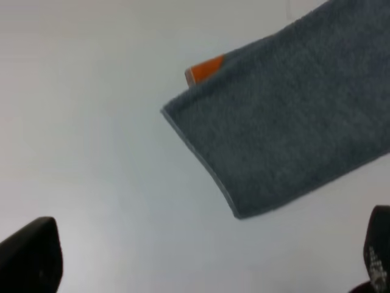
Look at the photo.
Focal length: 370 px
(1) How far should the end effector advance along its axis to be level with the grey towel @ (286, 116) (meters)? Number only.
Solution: 0.242
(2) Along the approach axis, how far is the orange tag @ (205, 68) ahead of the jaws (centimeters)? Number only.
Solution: 27.5
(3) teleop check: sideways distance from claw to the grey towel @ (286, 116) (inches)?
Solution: right 3.3
